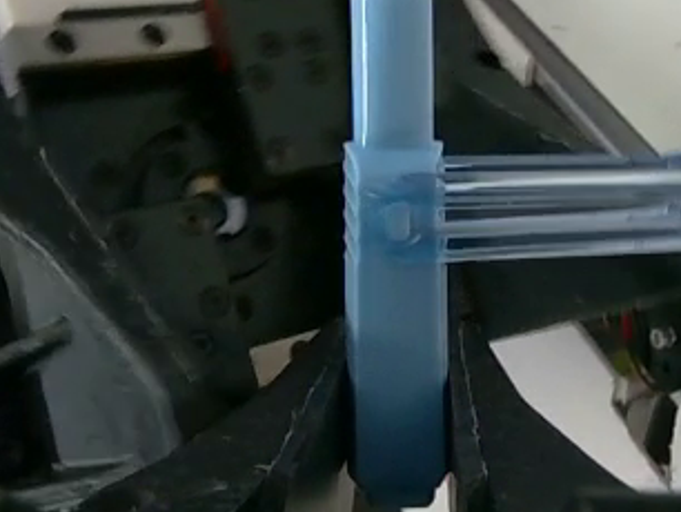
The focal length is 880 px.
(1) Quick one: the point at (216, 490) or the point at (559, 317), which is farther out from the camera?
Solution: The point at (559, 317)
(2) Which is more close to camera, the point at (132, 139) or the point at (10, 168)?
Solution: The point at (10, 168)
(3) How far back from the lens is the point at (428, 194) in cm?
Solution: 10.6 cm
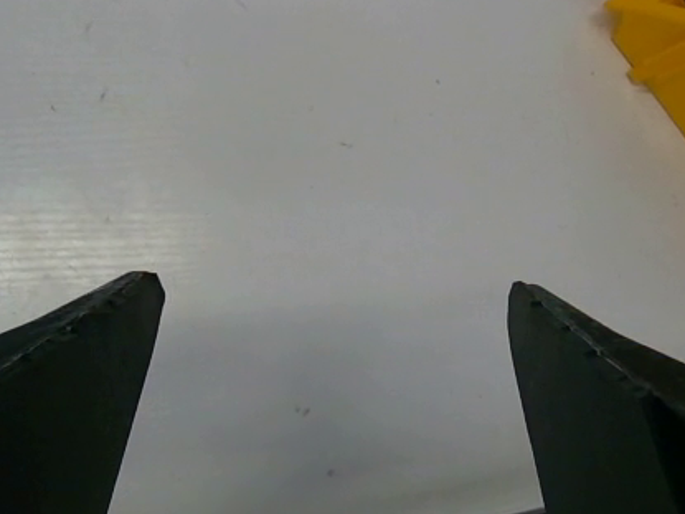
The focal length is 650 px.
(4) Quick one: the point at (118, 341) or the point at (231, 318), which is farther out from the camera?
Solution: The point at (231, 318)
(5) Which is more close to camera, the point at (33, 438) or the point at (337, 179)?
Solution: The point at (33, 438)
(6) How far back from the lens is the point at (159, 71) in cm?
Solution: 37.1 cm
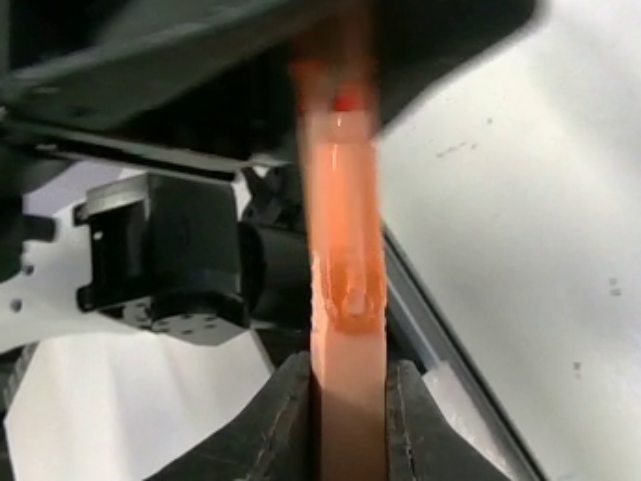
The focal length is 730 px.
(7) Quick one: the point at (303, 402) or the point at (495, 392), which is farther out from the camera?
Solution: The point at (495, 392)
(8) How far back from the lens is the point at (136, 182) in cm?
Solution: 37.9 cm
